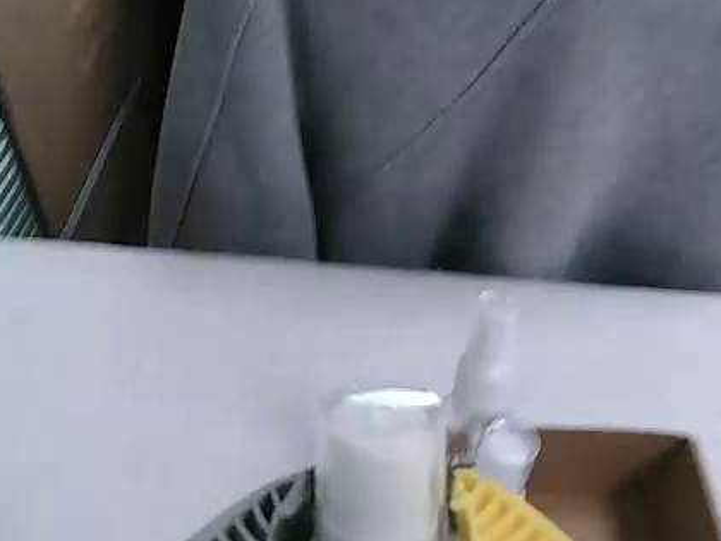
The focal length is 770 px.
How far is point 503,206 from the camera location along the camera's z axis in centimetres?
51.5

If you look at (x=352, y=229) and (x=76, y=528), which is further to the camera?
(x=352, y=229)

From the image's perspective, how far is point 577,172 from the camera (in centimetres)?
49.1

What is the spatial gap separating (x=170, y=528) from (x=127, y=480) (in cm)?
3.6

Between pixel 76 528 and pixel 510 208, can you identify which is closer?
pixel 76 528

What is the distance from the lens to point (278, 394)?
16.45 inches

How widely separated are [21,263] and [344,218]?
0.674 feet

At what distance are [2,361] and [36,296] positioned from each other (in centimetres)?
4.7

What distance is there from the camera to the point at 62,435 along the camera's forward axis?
40.3 cm

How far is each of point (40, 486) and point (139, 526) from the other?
57mm

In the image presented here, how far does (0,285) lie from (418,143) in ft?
0.88

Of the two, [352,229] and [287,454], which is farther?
[352,229]

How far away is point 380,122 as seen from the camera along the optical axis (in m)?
0.50

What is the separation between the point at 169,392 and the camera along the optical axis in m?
0.42

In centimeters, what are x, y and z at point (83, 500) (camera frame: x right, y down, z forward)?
(-13.4, 11.1, 37.5)

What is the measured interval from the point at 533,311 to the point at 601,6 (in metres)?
0.17

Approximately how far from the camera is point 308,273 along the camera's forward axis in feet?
1.57

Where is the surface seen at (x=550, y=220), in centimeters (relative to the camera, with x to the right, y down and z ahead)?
(12.6, -3.3, 51.1)

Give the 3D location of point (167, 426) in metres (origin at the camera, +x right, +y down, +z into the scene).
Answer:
(-0.100, 0.081, 0.405)

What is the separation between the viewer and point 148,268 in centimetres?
47.9

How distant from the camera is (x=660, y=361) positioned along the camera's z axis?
43.5 centimetres
